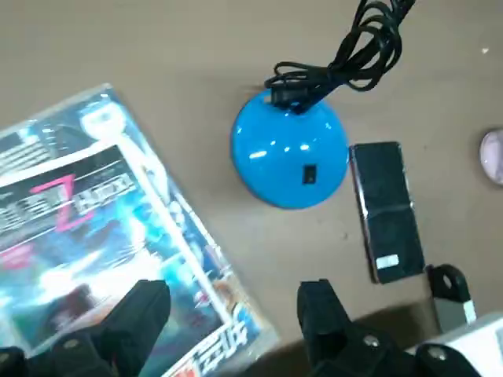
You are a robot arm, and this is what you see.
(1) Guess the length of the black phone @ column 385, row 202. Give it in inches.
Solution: 6.5 in end to end.
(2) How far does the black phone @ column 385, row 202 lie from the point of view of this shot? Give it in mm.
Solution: Close to 369 mm.
